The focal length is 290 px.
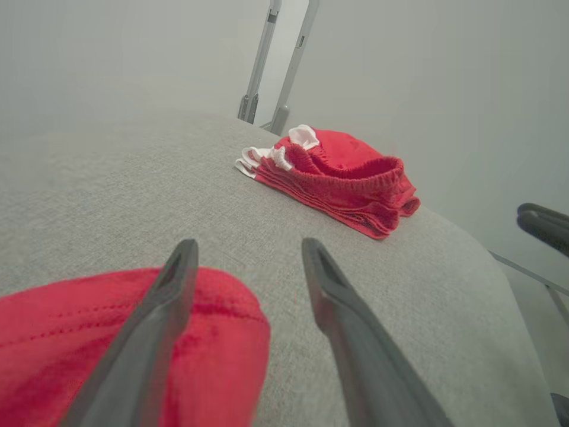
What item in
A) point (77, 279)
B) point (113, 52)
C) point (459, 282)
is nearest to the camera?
point (77, 279)

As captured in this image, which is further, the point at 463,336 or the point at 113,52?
the point at 113,52

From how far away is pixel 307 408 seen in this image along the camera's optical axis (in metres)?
0.130

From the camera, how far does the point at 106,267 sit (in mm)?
146

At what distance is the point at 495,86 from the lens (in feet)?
2.400

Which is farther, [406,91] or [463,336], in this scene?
[406,91]

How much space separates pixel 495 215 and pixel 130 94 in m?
0.940

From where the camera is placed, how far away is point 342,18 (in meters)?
0.904

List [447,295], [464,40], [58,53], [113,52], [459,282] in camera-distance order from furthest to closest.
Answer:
[464,40], [113,52], [58,53], [459,282], [447,295]

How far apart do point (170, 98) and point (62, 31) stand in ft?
1.046

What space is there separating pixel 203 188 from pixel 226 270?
94 millimetres

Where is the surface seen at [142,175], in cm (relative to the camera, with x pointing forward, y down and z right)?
(23.2, -3.2, -11.7)

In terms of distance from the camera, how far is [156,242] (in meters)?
0.175

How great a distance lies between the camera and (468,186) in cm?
82.0

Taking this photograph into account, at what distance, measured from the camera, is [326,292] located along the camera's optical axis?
80 millimetres

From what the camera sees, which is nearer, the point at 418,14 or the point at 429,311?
the point at 429,311

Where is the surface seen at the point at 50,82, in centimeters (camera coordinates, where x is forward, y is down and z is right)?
(47.2, -23.2, -40.9)

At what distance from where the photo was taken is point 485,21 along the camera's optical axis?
0.692 m

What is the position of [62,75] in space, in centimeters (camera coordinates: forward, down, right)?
(48.5, -24.9, -39.7)

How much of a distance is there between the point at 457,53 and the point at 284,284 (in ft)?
2.841

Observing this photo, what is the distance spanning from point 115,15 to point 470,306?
27.69 inches

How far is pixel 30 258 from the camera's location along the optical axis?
0.439 feet
